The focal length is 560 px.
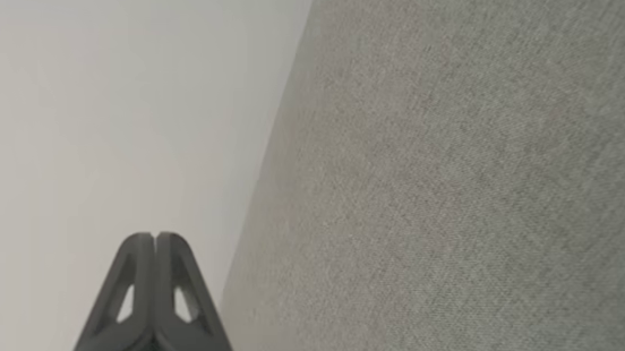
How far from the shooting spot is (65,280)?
2.001ft

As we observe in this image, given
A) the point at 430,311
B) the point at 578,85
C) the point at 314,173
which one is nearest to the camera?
the point at 578,85

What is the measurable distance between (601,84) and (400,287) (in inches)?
4.20

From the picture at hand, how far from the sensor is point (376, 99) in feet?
0.892

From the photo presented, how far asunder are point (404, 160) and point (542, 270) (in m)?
0.077

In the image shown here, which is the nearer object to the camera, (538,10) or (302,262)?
(538,10)

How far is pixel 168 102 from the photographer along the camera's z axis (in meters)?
0.561

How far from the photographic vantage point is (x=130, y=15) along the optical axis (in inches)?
20.41

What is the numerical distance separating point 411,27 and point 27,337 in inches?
23.64

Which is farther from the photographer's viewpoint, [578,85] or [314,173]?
[314,173]

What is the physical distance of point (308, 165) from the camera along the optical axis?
0.340m

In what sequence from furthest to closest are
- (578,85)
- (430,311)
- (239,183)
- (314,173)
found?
(239,183) → (314,173) → (430,311) → (578,85)

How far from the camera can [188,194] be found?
627mm

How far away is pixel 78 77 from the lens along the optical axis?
518 mm

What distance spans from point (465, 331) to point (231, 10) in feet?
1.401

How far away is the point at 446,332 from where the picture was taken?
0.707 ft

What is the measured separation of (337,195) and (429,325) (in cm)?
9.0

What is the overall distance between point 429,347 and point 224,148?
0.433 meters

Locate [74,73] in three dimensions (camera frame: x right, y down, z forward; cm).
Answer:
(-23.1, -10.2, 51.7)

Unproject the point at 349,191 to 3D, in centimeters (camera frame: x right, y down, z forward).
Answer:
(1.7, 0.8, 28.7)

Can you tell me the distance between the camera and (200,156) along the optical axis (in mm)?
605

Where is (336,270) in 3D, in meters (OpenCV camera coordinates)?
(0.011, 0.046, 0.290)
